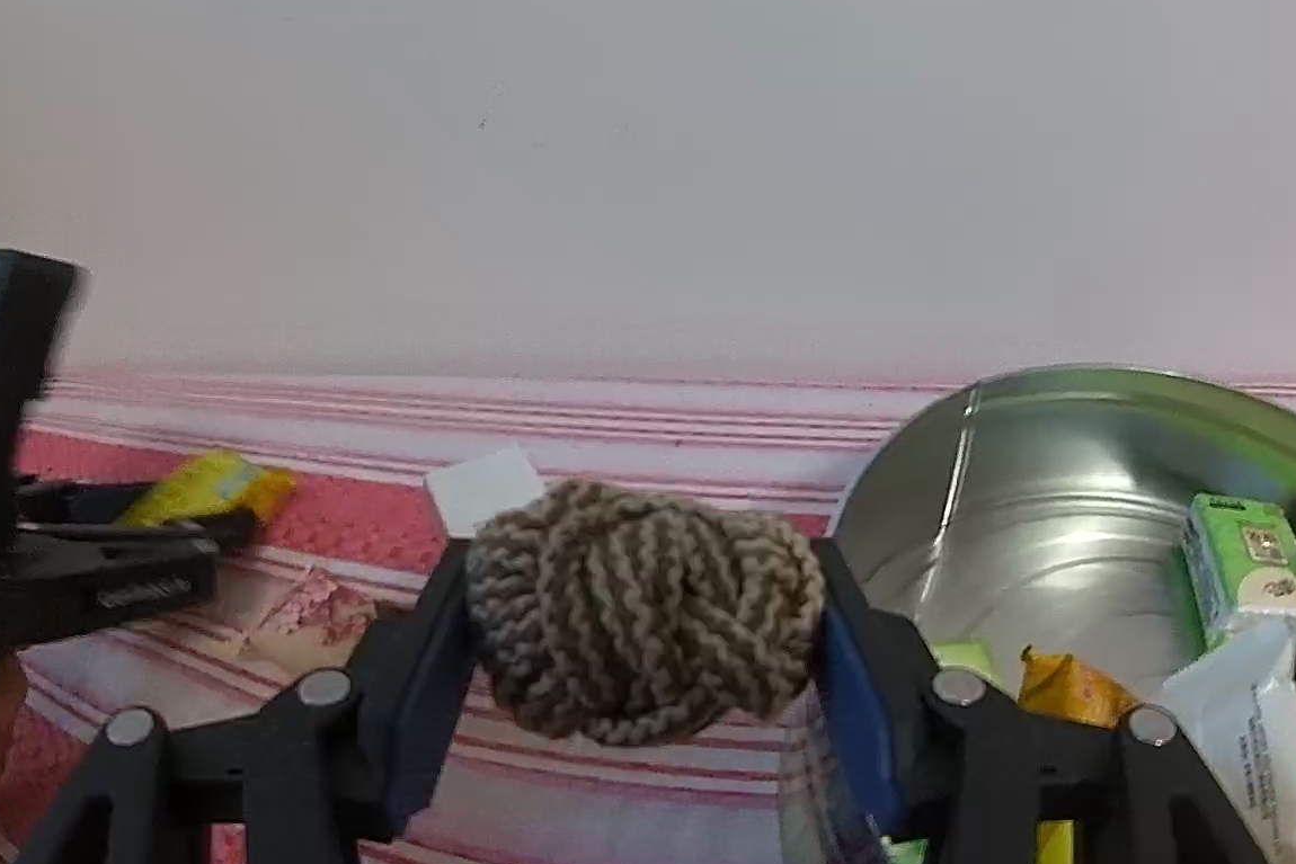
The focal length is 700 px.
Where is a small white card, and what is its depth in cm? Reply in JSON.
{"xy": [472, 491], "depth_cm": 27.8}
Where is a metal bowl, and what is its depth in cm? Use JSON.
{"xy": [1023, 516], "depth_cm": 22.9}
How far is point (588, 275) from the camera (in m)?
0.345
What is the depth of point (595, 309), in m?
0.355
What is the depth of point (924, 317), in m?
0.344
